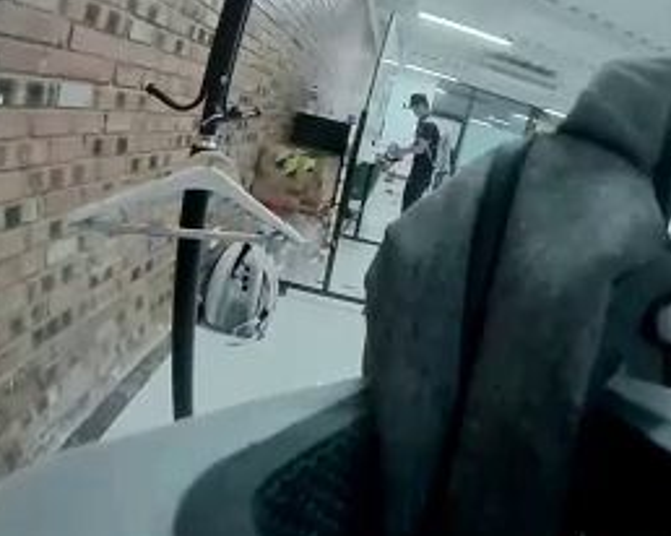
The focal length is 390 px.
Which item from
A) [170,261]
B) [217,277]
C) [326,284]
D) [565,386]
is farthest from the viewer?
[326,284]

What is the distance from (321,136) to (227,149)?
42.98 inches

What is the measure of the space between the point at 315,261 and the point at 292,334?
825 mm

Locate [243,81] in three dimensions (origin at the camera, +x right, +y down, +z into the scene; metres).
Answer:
(-0.453, -0.807, 1.718)

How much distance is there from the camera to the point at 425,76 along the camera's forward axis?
414.6 centimetres

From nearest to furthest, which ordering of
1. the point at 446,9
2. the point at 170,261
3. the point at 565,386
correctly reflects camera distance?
1. the point at 565,386
2. the point at 170,261
3. the point at 446,9

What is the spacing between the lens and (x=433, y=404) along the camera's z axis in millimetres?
94

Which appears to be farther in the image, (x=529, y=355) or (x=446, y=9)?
(x=446, y=9)

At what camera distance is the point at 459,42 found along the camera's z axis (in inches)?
154.97

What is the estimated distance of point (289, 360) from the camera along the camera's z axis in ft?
6.22

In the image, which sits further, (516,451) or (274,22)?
(274,22)

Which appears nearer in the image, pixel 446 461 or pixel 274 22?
pixel 446 461

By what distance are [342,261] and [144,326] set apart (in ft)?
6.10

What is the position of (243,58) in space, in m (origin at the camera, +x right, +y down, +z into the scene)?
(-0.443, -0.868, 1.613)

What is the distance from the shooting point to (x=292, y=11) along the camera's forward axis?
76.31 inches

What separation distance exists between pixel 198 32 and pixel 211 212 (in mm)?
830

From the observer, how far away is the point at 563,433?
8.0 cm

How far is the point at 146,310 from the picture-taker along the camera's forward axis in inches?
58.81

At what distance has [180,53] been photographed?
1163 mm

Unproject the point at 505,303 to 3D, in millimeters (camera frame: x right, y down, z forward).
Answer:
(40, 9, 88)

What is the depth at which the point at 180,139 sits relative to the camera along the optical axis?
4.514 ft

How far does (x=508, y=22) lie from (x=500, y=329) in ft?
15.85

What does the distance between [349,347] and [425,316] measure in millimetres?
2051
